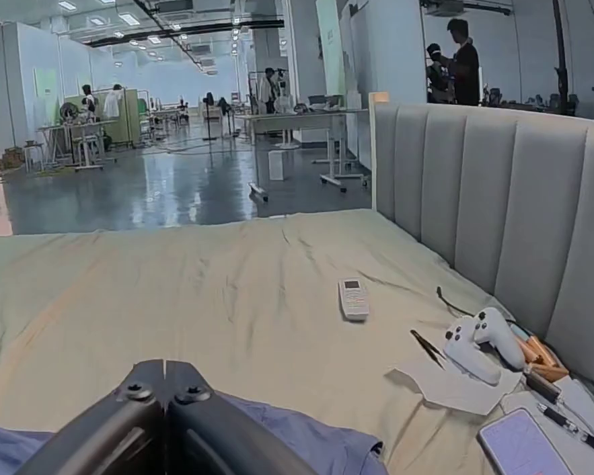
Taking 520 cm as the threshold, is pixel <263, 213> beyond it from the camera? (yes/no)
No.
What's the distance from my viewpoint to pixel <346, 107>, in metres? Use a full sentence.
From the viewpoint of this photo, pixel <346, 107> is 3.761 m away.
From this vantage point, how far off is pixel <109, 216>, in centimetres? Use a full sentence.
The estimated depth of pixel <109, 216> from the camera is 303.3 cm.
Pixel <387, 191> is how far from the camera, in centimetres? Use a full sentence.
From where the picture was taken, pixel <387, 191> is about 118.6 cm away.
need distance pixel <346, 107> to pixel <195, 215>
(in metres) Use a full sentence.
As the crow flies, pixel <346, 107> to pixel <195, 215> is 1.910 m.
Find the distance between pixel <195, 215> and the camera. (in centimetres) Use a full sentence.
From where the picture was taken, pixel <195, 215> is about 300.5 cm away.
